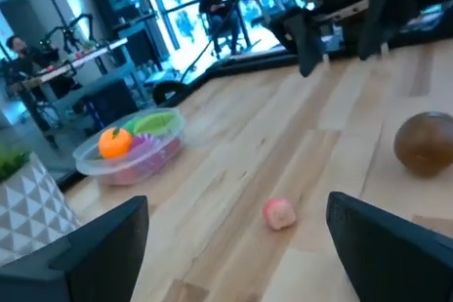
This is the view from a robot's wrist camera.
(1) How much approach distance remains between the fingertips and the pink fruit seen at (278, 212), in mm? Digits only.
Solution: 150
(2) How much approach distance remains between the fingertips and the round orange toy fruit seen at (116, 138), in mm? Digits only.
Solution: 355
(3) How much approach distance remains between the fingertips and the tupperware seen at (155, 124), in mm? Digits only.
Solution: 406
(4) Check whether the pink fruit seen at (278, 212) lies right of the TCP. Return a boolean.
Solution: True
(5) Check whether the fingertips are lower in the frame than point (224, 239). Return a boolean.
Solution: False
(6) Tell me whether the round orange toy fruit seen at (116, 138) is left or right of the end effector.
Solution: left
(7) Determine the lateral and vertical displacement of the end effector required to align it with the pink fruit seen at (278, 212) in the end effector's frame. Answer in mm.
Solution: 53 to the right / 90 down
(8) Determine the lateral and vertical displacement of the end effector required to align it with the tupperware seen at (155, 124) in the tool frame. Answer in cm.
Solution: 9.6 to the left / 7.8 down
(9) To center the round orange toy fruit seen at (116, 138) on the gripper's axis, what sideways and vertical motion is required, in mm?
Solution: 147 to the left / 85 down
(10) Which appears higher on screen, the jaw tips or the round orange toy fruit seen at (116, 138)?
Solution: The round orange toy fruit seen at (116, 138)
